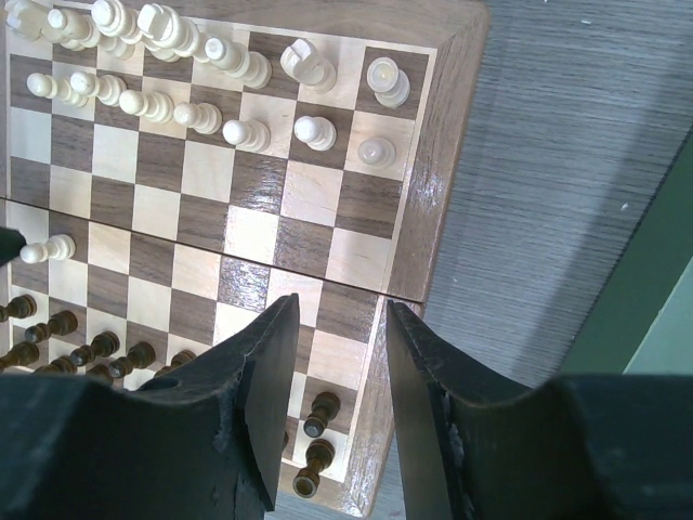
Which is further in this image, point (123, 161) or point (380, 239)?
point (123, 161)

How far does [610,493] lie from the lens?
0.029m

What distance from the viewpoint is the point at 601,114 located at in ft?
0.671

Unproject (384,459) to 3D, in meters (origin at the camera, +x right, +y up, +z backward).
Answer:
(0.021, -0.116, -0.244)

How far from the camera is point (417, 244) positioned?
21.3cm

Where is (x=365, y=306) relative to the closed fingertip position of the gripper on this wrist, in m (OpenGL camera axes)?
(0.012, -0.007, -0.076)

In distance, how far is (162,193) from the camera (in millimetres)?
242

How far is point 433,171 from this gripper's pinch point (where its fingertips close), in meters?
0.093

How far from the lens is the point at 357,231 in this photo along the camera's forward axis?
219 millimetres

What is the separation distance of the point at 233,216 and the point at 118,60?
0.354 feet

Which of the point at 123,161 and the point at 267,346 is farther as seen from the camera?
the point at 123,161

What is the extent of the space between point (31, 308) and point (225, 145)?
0.181m

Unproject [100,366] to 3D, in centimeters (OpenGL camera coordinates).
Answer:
(-16.2, -7.0, -27.5)

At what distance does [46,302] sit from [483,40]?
305 millimetres

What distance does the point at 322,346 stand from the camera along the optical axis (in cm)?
23.6

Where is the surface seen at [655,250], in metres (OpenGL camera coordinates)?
(0.134, 0.004, -0.183)

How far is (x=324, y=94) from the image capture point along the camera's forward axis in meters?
0.210

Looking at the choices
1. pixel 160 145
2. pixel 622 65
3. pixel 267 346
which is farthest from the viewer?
pixel 160 145

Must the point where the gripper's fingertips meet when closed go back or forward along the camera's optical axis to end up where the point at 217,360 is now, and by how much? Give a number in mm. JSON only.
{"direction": "back", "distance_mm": 61}

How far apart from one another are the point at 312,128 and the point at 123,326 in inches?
7.09

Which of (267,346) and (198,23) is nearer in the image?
(267,346)

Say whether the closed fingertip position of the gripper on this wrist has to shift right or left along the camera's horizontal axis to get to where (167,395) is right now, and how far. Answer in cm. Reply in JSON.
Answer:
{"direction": "left", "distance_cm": 2.5}

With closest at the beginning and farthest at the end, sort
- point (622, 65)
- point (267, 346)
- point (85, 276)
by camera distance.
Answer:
point (267, 346) → point (622, 65) → point (85, 276)

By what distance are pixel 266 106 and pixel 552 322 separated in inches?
7.49

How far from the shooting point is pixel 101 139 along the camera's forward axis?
24.5 cm

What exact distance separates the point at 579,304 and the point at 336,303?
13.0 centimetres

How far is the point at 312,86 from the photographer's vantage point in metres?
0.198
